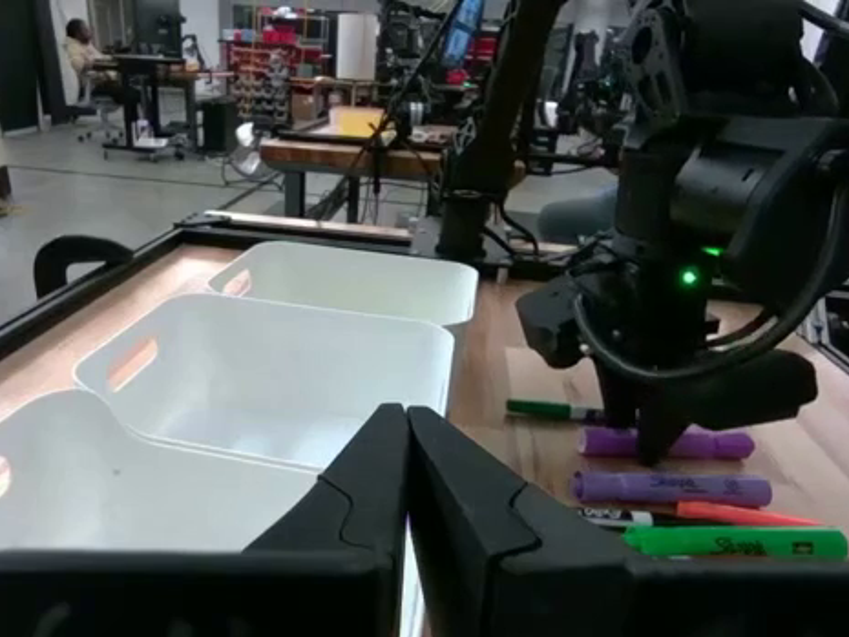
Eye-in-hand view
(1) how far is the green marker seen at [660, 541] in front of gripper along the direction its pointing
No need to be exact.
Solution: Around 16 centimetres
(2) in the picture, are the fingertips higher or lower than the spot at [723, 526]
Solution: Higher
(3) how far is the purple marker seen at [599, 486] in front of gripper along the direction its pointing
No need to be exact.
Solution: Around 20 centimetres
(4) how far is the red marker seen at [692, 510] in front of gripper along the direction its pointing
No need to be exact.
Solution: Around 19 centimetres
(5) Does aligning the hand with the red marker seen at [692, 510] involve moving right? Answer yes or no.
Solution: Yes
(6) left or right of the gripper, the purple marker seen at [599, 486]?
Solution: Right
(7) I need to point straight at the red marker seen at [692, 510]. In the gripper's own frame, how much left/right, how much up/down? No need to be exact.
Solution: Right by 18 centimetres, down by 16 centimetres
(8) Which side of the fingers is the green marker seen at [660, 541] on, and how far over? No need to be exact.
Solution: Right by 15 centimetres
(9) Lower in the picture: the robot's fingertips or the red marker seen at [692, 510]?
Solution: The red marker seen at [692, 510]
